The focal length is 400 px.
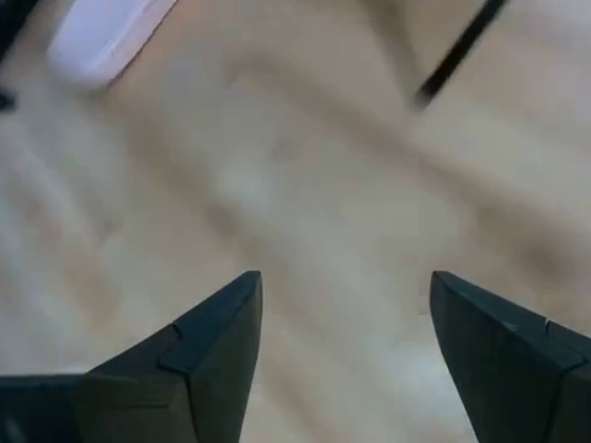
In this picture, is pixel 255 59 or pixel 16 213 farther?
pixel 16 213

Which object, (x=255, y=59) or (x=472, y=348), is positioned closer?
(x=472, y=348)

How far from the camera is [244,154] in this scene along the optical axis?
0.297m

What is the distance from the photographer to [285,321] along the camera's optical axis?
0.857 feet

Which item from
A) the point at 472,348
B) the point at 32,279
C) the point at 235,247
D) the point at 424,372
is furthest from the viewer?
the point at 32,279

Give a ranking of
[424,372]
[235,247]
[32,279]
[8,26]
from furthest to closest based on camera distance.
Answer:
[8,26] → [32,279] → [235,247] → [424,372]

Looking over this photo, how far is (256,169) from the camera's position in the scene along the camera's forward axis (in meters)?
0.290

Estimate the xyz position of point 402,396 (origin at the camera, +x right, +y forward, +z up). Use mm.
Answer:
(60, 223, -99)

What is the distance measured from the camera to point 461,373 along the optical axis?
9.0cm

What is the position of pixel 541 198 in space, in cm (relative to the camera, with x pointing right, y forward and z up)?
(13.2, 20.8, 1.2)

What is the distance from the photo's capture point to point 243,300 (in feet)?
0.278

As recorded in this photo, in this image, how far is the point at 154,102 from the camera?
1.138ft

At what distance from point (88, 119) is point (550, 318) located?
39.8 centimetres

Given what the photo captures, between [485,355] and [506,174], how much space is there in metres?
0.168

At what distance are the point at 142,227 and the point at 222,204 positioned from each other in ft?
0.255

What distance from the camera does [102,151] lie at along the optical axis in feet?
1.199

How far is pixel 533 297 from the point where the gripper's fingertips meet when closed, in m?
0.144

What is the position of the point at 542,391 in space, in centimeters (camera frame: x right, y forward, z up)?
(4.0, 6.3, -2.8)

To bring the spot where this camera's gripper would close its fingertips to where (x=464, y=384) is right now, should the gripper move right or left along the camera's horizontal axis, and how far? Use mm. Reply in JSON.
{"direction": "right", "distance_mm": 21}

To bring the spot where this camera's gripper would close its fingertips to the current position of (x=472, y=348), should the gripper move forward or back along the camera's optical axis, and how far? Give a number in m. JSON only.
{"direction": "back", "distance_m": 0.024}

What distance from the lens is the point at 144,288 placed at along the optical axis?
1.043 ft

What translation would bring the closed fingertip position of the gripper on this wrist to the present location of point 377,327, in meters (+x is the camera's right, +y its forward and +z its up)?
(0.031, 0.126, -0.045)

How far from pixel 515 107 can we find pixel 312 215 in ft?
0.449

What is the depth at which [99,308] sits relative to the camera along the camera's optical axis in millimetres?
336

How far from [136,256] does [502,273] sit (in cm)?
26.5

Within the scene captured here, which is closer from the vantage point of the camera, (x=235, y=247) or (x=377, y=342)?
(x=377, y=342)

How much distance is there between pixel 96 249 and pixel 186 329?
0.313 metres
